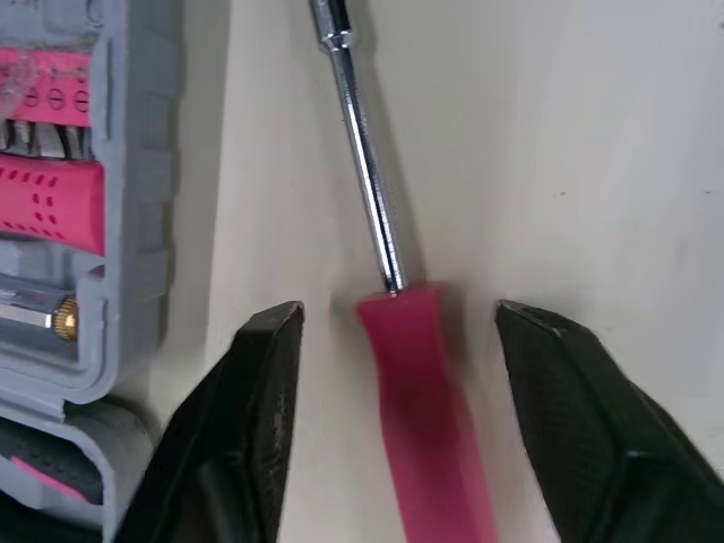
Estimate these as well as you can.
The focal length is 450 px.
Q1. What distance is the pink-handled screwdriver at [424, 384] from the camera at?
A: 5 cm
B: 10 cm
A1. B: 10 cm

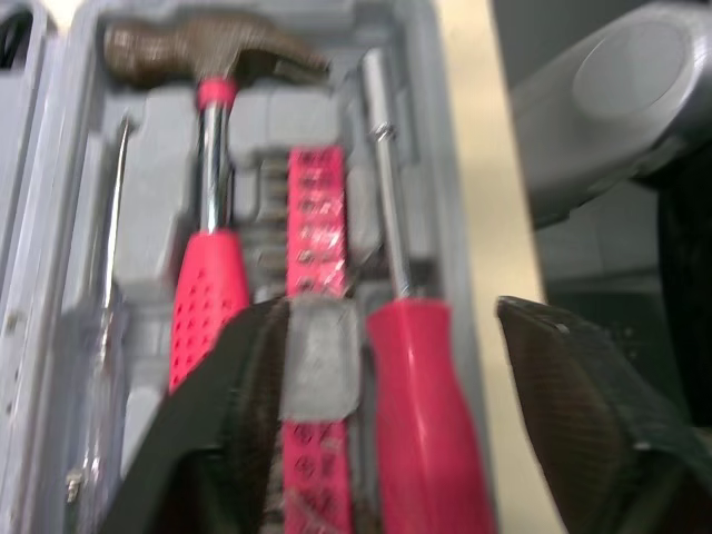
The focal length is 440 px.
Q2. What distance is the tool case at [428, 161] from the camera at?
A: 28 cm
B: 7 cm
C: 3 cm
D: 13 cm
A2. D: 13 cm

